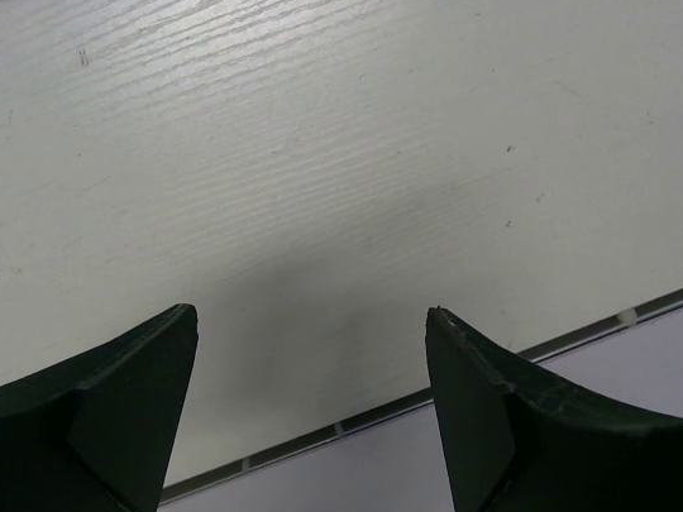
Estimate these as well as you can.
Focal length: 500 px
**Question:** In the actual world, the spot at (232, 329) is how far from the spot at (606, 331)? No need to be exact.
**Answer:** 19 centimetres.

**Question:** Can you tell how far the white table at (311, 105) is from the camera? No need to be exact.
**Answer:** 21 centimetres.

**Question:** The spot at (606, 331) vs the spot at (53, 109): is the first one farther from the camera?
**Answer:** Yep.

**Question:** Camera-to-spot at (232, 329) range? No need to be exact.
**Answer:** 24 centimetres.

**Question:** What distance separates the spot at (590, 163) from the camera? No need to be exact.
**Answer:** 23 centimetres.

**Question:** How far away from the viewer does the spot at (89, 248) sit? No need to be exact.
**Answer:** 22 centimetres.

